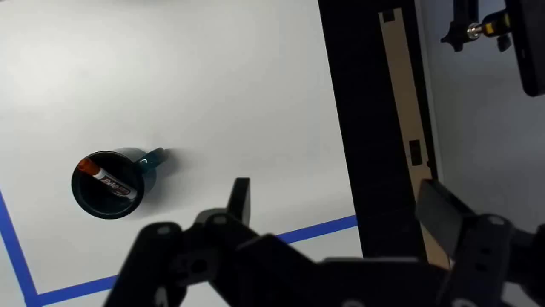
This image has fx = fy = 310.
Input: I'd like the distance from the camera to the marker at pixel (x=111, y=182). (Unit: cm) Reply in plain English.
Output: From the lens, the marker at pixel (x=111, y=182) is about 48.3 cm away.
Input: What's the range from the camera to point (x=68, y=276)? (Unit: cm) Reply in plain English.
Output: From where the picture was taken, point (x=68, y=276) is about 56.9 cm away.
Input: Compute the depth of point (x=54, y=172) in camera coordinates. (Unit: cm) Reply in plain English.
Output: From the viewpoint of this photo, point (x=54, y=172) is 54.0 cm away.
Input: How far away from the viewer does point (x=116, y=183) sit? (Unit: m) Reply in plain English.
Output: Point (x=116, y=183) has a depth from the camera of 0.491 m.
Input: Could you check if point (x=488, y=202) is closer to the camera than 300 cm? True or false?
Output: true
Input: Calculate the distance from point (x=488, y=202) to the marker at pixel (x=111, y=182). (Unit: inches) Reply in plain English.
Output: From point (x=488, y=202) to the marker at pixel (x=111, y=182) it is 50.8 in.
